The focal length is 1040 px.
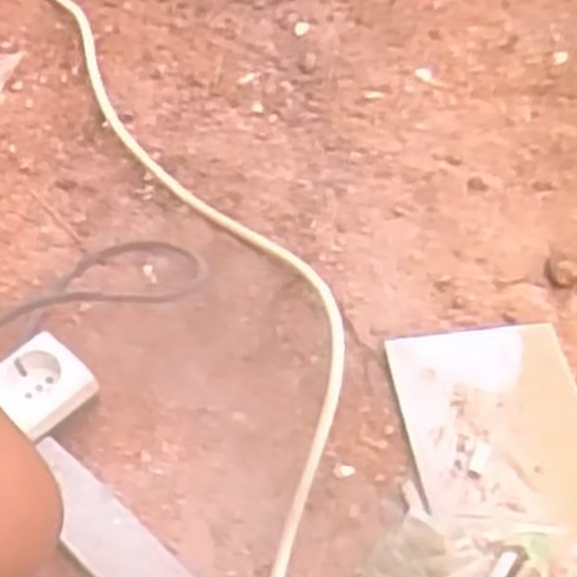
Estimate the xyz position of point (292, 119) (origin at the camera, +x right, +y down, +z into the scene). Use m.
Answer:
(0.002, -0.154, 0.980)

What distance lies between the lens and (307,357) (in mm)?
791

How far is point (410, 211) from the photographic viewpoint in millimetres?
884

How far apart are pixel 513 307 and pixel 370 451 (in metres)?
0.17

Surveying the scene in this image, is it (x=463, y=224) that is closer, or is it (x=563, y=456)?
(x=563, y=456)

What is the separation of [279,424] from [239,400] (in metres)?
0.04

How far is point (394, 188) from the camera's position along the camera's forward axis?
2.957 feet

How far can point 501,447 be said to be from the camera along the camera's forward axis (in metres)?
0.73

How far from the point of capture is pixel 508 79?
1.02 metres

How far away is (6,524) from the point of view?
39.3 cm

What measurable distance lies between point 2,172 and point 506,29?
50.9 centimetres

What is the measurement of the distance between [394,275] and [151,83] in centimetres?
33.0

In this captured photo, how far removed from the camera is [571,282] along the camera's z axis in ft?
2.71

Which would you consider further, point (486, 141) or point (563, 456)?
point (486, 141)

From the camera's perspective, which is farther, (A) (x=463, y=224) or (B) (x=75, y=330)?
(A) (x=463, y=224)

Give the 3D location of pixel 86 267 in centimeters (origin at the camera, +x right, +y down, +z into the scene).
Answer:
(-16.2, -1.7, 83.1)

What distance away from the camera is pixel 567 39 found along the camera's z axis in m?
1.05

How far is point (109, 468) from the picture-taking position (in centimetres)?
71.2

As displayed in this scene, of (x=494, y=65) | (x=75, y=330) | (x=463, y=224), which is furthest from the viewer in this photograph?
(x=494, y=65)

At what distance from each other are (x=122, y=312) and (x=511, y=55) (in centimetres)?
48.0

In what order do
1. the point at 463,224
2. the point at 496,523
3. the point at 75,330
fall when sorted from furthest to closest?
the point at 463,224
the point at 75,330
the point at 496,523

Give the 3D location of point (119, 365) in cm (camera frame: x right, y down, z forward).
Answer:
(-12.6, 5.8, 77.0)

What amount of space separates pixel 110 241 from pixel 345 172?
211mm
